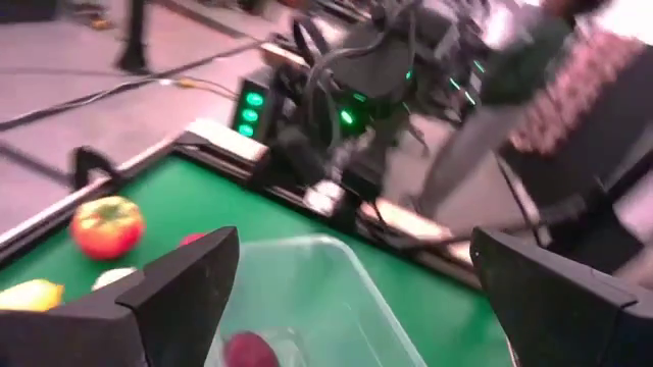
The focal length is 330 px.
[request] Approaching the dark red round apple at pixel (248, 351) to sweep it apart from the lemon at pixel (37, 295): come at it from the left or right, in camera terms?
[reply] left
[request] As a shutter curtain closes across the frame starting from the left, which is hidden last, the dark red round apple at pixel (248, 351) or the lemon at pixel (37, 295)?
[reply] the dark red round apple
